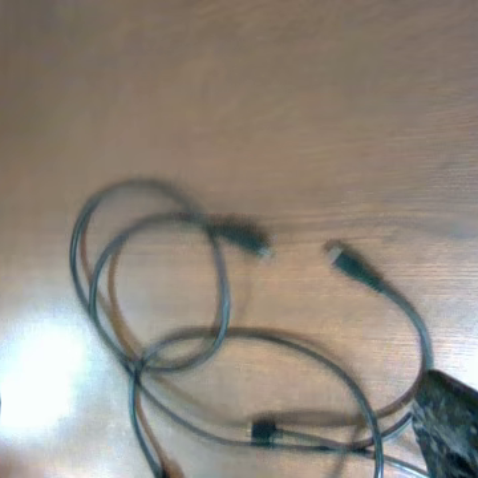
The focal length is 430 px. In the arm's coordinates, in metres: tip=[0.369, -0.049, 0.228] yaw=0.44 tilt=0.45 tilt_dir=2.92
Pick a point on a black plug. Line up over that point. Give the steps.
Black plug: at (348, 260)
Spot straight below the gripper: (329, 236)
Error right in the image ≈ 0.014 m
Error up in the image ≈ -0.018 m
Image right, in the arm's axes = (cos(yaw), sin(yaw)) = (cos(0.44), sin(0.44)) = (0.905, 0.426)
Image up, in the arm's axes = (-sin(yaw), cos(yaw)) = (-0.426, 0.905)
Move = error right * image right + error up * image up = 0.014 * (0.905, 0.426) + (-0.018) * (-0.426, 0.905) = (0.020, -0.010) m
Target = tip + move = (0.369, -0.049) + (0.020, -0.010) = (0.389, -0.059) m
Length of the move = sqrt(0.020^2 + (-0.010)^2) = 0.022 m
Lined up before the move (within 0.02 m)? 0.022 >= 0.02, so no
